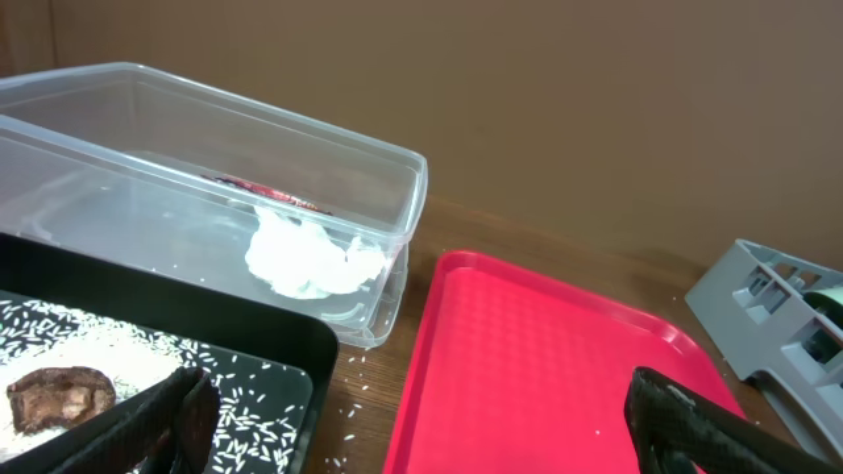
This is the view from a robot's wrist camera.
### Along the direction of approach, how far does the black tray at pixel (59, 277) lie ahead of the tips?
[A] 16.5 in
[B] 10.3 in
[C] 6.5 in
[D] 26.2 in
[C]

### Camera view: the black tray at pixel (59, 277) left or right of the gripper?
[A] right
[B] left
[B]

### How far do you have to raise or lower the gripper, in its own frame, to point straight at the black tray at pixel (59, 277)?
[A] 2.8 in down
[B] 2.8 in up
[A]

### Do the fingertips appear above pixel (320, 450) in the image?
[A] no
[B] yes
[B]

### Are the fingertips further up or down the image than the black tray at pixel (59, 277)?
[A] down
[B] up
[A]

